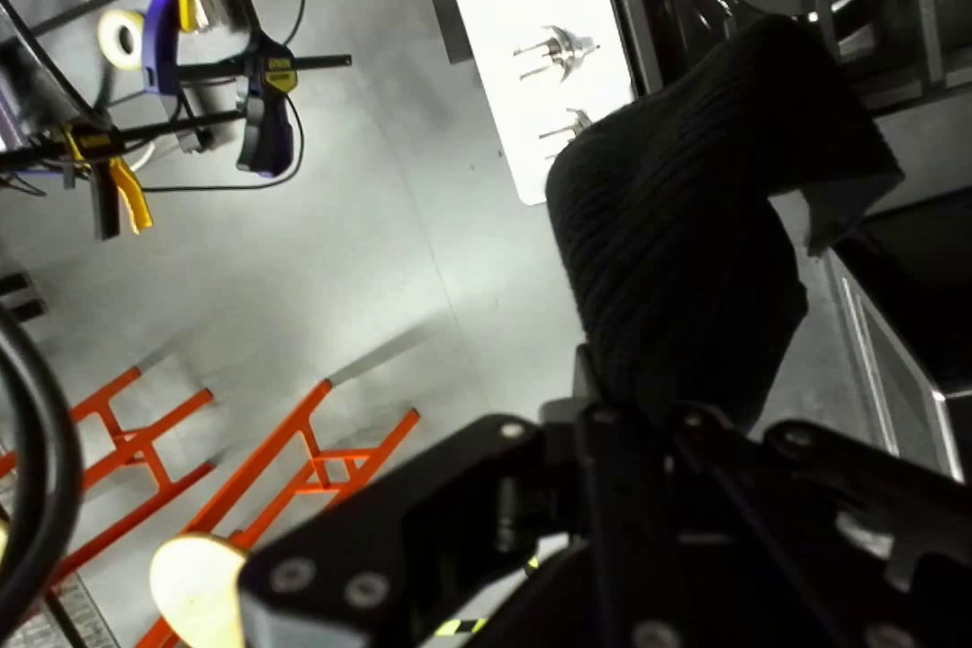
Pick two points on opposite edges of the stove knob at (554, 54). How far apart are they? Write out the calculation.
Physical size ≈ 5.4 cm
Edges: (513, 53), (577, 56)
Apparent size = sqrt((577 - 513)^2 + (56 - 53)^2) = 64 px
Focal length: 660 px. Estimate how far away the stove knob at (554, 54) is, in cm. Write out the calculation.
Distance from the camera = focal length * physical size / apparent size = 660 * 5.4 / 64 = 55.7 cm
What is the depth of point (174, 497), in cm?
214.2
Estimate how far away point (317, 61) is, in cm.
70.8
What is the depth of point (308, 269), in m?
1.844
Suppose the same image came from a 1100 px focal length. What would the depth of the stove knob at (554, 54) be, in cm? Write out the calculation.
Distance from the camera = focal length * physical size / apparent size = 1100 * 5.4 / 64 = 92.8 cm
